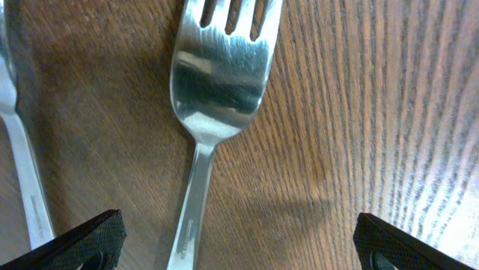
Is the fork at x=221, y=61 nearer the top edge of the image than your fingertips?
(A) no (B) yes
B
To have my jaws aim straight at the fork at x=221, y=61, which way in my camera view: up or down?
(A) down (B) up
B
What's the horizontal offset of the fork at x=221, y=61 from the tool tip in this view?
Left 0.004 meters.
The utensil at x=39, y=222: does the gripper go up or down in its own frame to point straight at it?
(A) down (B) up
A
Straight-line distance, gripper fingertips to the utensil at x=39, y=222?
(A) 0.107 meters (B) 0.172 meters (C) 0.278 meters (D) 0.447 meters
A
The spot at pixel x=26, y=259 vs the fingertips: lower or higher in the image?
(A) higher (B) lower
B
